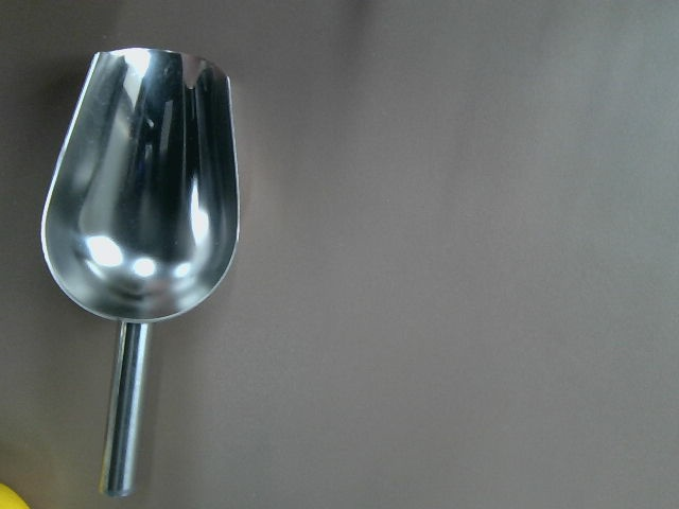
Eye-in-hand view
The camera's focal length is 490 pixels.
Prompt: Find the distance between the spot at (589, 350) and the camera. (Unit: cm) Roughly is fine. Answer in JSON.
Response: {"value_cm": 33}

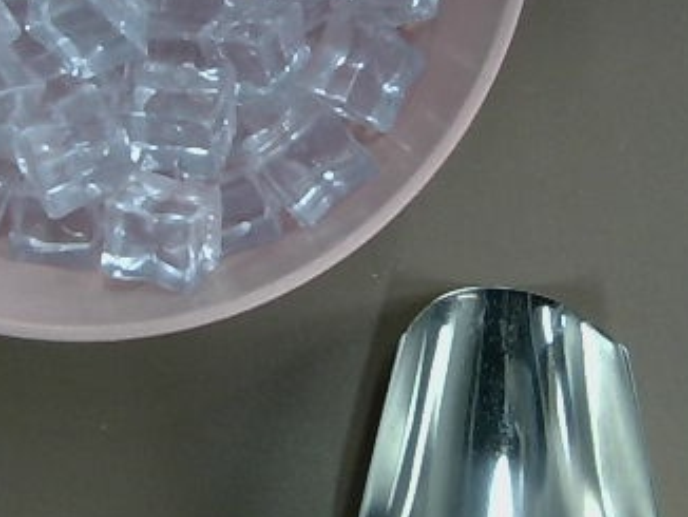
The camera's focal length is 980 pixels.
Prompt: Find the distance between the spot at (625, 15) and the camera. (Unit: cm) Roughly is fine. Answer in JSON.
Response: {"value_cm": 31}

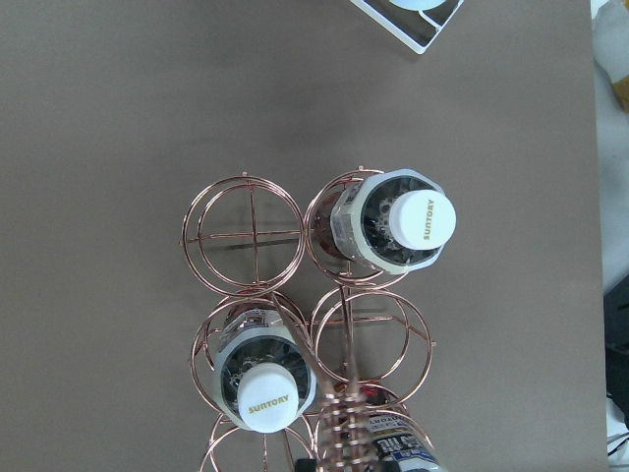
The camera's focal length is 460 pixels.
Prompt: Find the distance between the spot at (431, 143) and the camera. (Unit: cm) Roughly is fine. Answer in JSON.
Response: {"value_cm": 44}

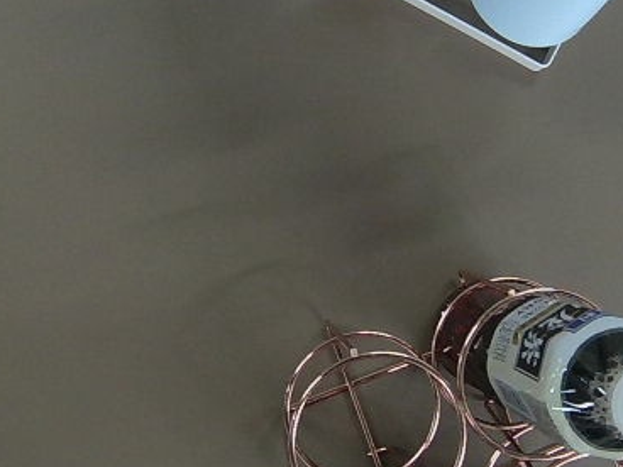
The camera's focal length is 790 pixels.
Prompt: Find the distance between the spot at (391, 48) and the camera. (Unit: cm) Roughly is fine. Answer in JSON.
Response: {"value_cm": 48}

